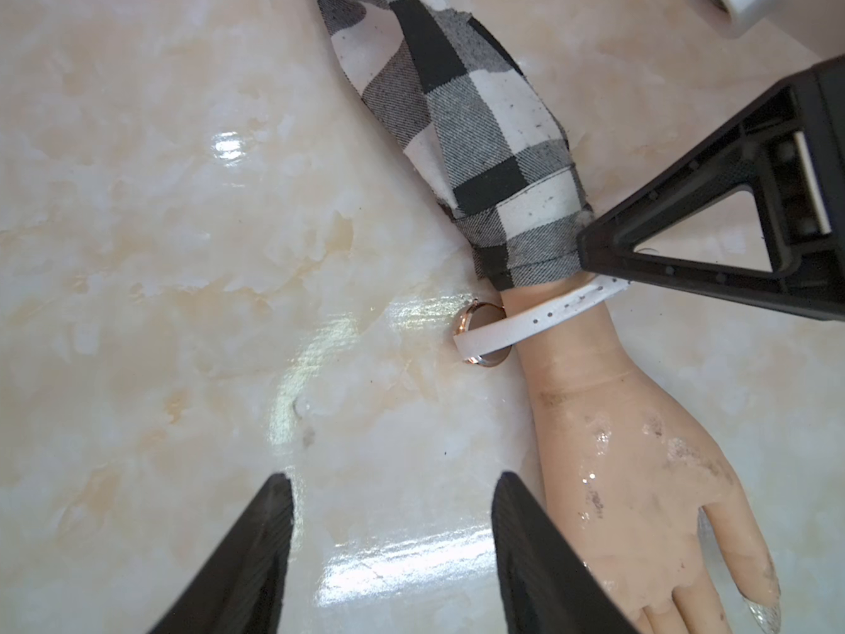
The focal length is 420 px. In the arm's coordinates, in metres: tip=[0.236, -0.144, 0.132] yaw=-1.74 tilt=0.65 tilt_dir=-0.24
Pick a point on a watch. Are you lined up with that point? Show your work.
Watch: at (486, 338)
Going straight down, the gripper lands at: (386, 406)
Error right in the image: about 0.044 m
Error up in the image: about 0.032 m
Image right, in the arm's axes = (cos(yaw), sin(yaw)) = (cos(-1.74), sin(-1.74)) = (-0.168, -0.986)
Image up, in the arm's axes = (-sin(yaw), cos(yaw)) = (0.986, -0.168)
Move = error right * image right + error up * image up = 0.044 * (-0.168, -0.986) + 0.032 * (0.986, -0.168) = (0.024, -0.049) m
Target = tip + move = (0.236, -0.144) + (0.024, -0.049) = (0.260, -0.193) m
Distance to move = sqrt(0.024^2 + (-0.049)^2) = 0.055 m
Lined up (within 0.02 m)? 0.055 >= 0.02, so no
